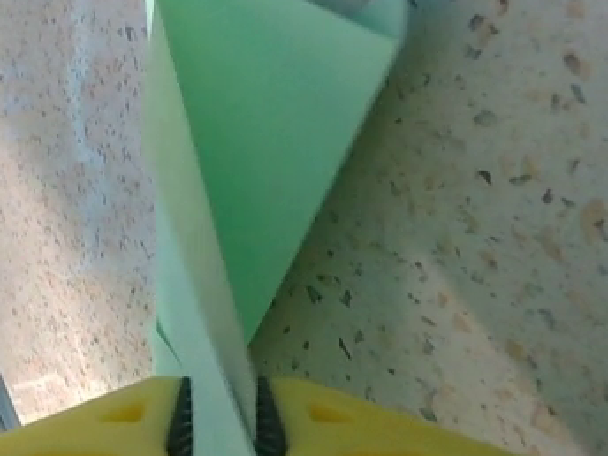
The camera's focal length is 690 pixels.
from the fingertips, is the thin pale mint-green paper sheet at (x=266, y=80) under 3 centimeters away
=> no
